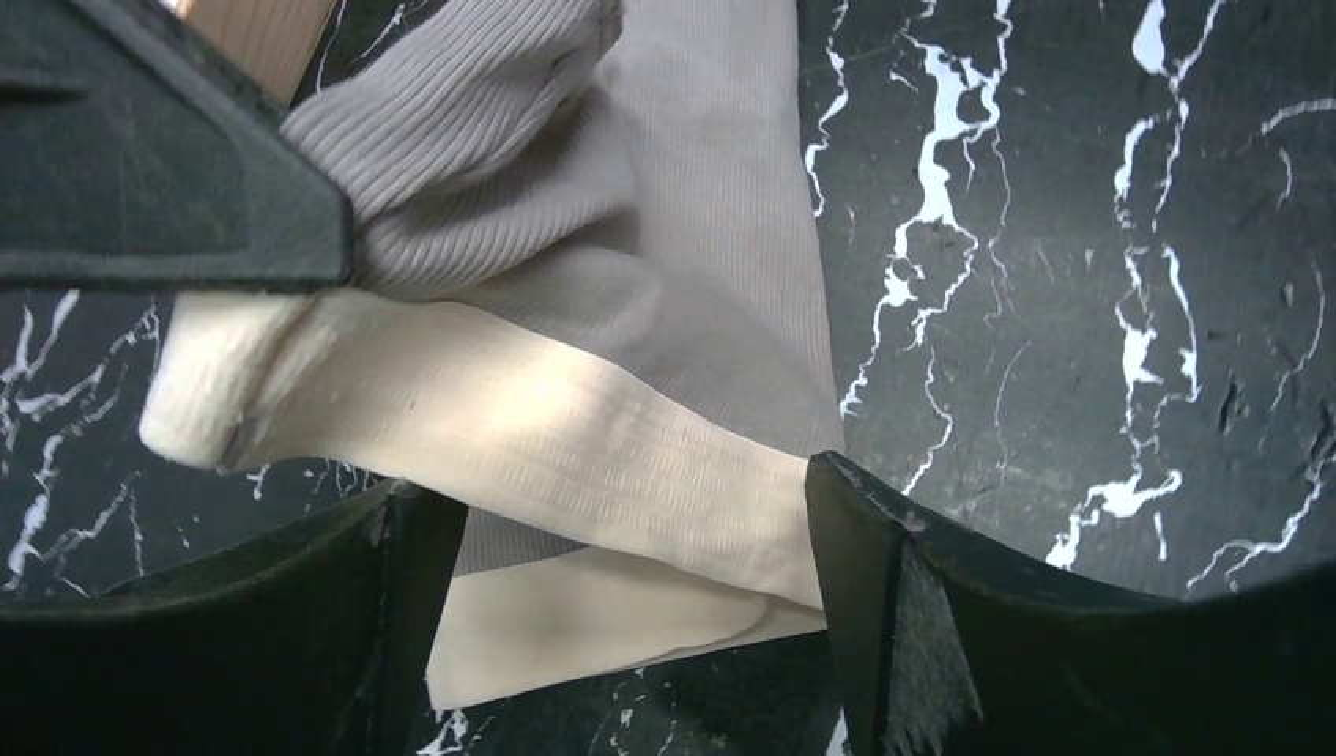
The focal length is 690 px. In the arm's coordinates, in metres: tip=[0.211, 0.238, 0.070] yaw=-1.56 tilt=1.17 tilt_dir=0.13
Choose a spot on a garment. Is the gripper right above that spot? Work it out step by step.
Garment: pixel (563, 366)
Going straight down, the gripper lands at: (633, 465)
Gap right in the image ≈ -0.003 m
Gap up in the image ≈ 0.013 m
Image right, in the arm's axes = (cos(yaw), sin(yaw)) = (cos(-1.56), sin(-1.56)) = (0.011, -1.000)
Image up, in the arm's axes = (-sin(yaw), cos(yaw)) = (1.000, 0.011)
Move = gap right · image right + gap up · image up = -0.003 · (0.011, -1.000) + 0.013 · (1.000, 0.011) = (0.013, 0.003) m
Target = tip + move = (0.211, 0.238) + (0.013, 0.003) = (0.224, 0.241) m
Distance to move = √(0.013² + 0.003²) = 0.013 m
Lined up (within 0.02 m)? 0.013 < 0.02, so yes
